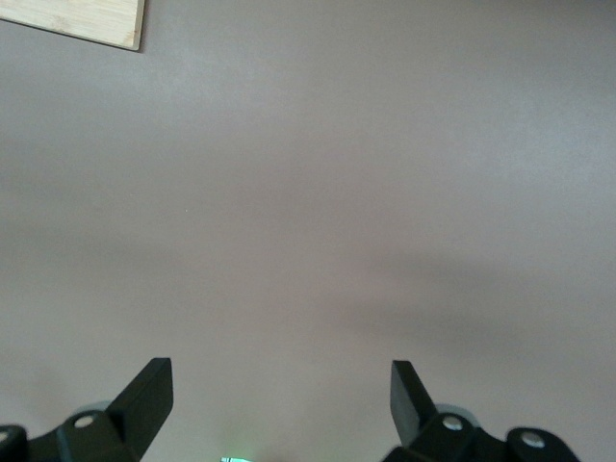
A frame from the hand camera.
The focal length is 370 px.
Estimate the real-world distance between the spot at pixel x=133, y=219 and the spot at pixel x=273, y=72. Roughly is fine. 30 cm.
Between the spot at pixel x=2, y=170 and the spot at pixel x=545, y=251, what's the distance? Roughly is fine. 81 cm.
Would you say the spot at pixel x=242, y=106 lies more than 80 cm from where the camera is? No.
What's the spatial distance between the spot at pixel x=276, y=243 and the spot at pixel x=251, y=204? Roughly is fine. 7 cm.
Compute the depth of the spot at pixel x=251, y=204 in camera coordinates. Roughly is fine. 55 cm.
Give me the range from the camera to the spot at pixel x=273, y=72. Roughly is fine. 50 cm.
